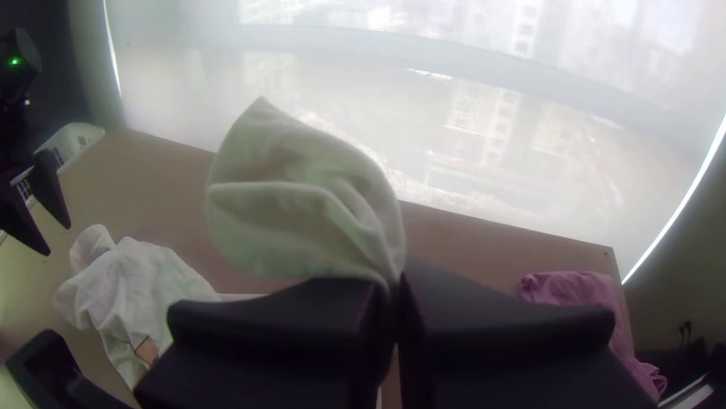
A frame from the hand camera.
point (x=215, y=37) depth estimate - 66 cm
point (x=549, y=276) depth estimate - 35 cm
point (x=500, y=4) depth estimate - 41 cm
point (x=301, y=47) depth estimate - 60 cm
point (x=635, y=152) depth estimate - 45 cm
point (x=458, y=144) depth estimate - 62 cm
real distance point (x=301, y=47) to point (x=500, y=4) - 41 cm
